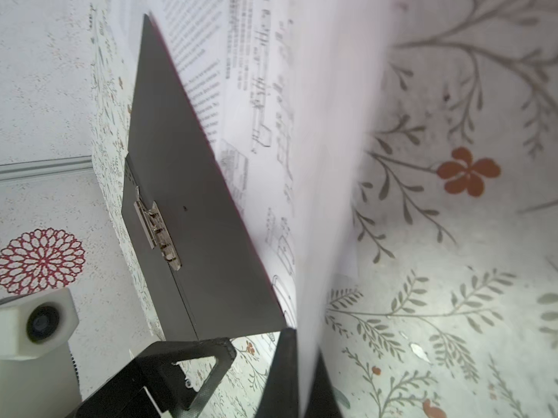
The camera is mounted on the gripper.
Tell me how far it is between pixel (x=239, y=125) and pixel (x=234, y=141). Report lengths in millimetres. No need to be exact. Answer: 15 mm
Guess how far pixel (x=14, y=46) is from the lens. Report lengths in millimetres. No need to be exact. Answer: 476 mm
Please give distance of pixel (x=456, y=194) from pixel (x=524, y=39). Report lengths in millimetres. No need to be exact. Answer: 50 mm
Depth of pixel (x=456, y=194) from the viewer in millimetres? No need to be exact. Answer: 95 mm
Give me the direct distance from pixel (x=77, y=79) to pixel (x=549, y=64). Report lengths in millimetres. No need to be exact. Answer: 755 mm
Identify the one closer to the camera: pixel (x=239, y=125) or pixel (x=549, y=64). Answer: Pixel (x=549, y=64)
